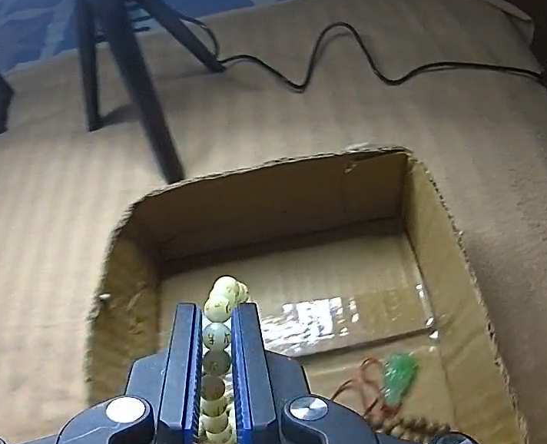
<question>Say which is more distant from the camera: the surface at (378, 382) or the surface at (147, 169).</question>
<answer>surface at (147, 169)</answer>
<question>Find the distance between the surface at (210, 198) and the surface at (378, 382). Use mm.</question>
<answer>135</answer>
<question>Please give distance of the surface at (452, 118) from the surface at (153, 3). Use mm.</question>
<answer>243</answer>
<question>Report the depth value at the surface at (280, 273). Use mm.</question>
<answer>277</answer>
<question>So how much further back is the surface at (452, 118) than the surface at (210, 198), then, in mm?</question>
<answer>74</answer>
